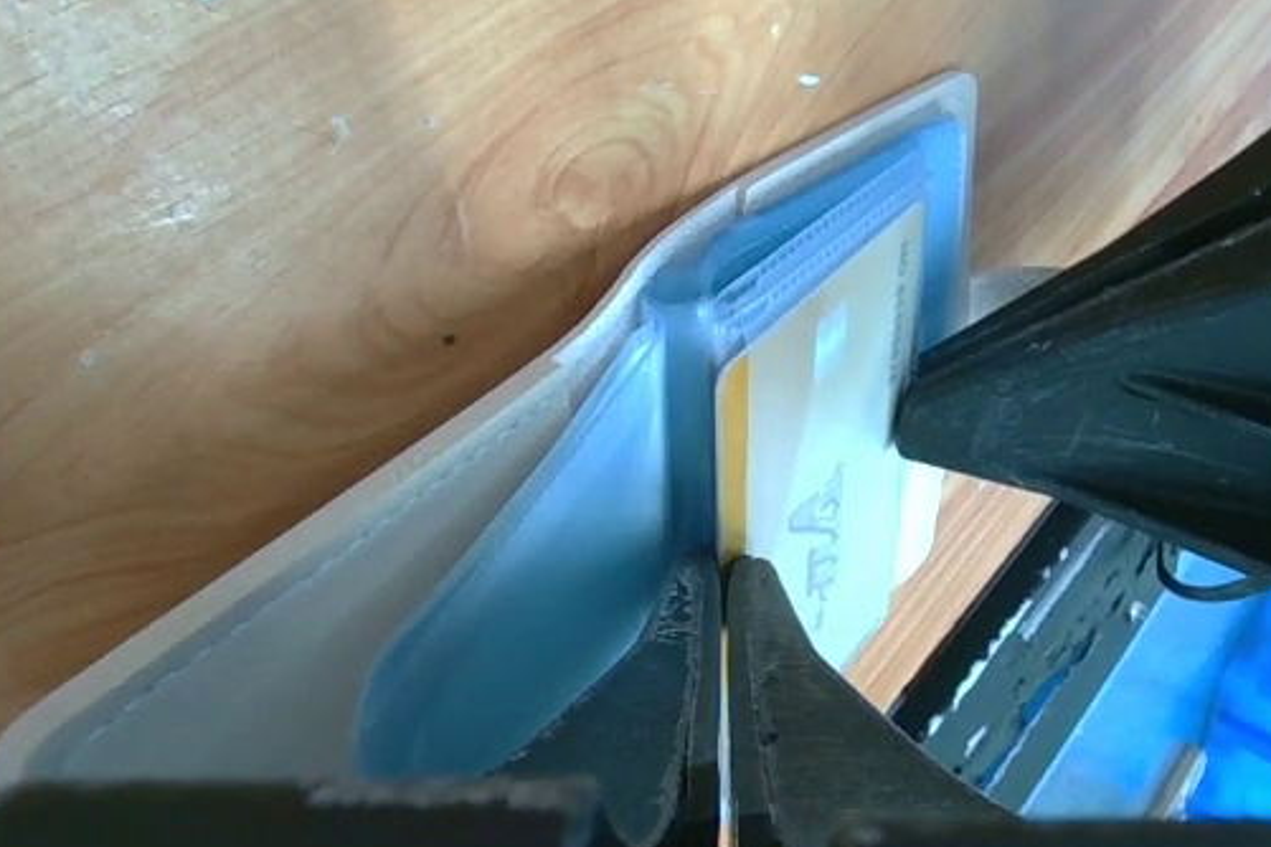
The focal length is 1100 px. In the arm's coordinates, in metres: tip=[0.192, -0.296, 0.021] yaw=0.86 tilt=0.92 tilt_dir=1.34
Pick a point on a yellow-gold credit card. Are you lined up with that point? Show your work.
Yellow-gold credit card: at (810, 470)
Where the gripper would land if it went straight down: (649, 537)
Gap right in the picture ≈ 0.021 m
Gap up in the picture ≈ 0.006 m
Picture right, in the arm's axes = (cos(yaw), sin(yaw)) = (cos(0.86), sin(0.86)) = (0.652, 0.758)
Picture up, in the arm's axes = (-sin(yaw), cos(yaw)) = (-0.758, 0.652)
Move = gap right × picture right + gap up × picture up = 0.021 × (0.652, 0.758) + 0.006 × (-0.758, 0.652) = (0.009, 0.020) m
Target = tip + move = (0.192, -0.296) + (0.009, 0.020) = (0.201, -0.276) m
Length of the move = √(0.009² + 0.020²) = 0.022 m
Lined up (within 0.02 m)? 0.022 ≥ 0.02, so no
